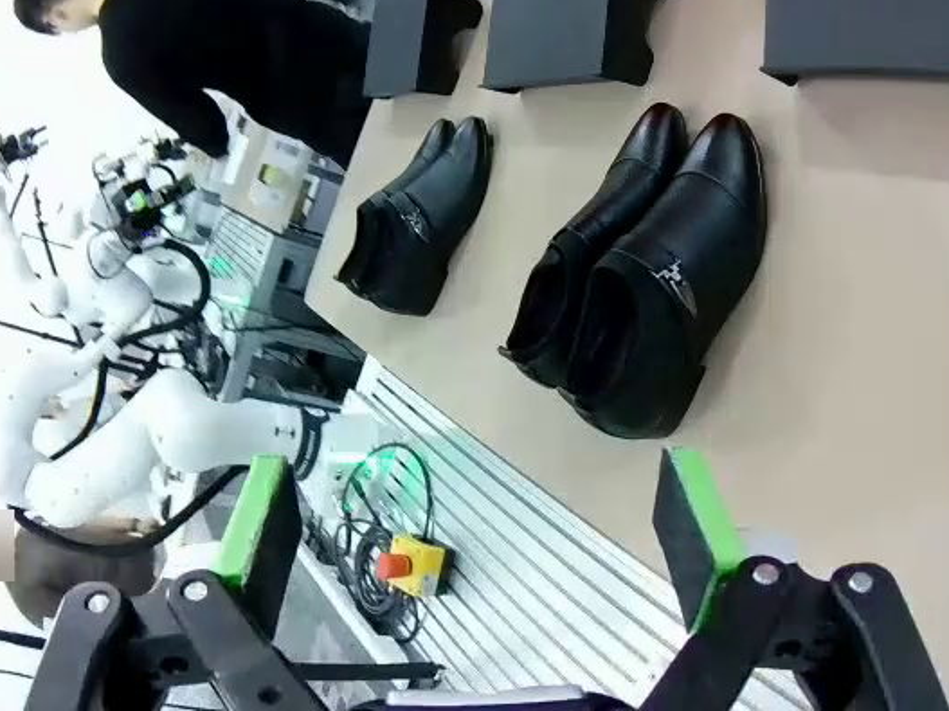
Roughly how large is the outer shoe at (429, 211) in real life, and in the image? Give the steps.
True size ≈ 27.2 cm
Opposite edges: (383, 309), (475, 117)
Size in the image = √((475 − 383)² + (309 − 117)²) = 213 px
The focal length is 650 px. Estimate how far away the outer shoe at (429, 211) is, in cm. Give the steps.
Distance from the camera = focal length × true size ÷ size in the image = 650 × 27.2 ÷ 213 = 83.0 cm
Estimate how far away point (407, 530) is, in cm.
97.9
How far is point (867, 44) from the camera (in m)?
0.358
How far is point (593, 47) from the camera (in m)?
0.601
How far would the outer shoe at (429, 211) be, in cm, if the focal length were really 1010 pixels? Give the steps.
Distance from the camera = focal length × true size ÷ size in the image = 1010 × 27.2 ÷ 213 = 129.0 cm
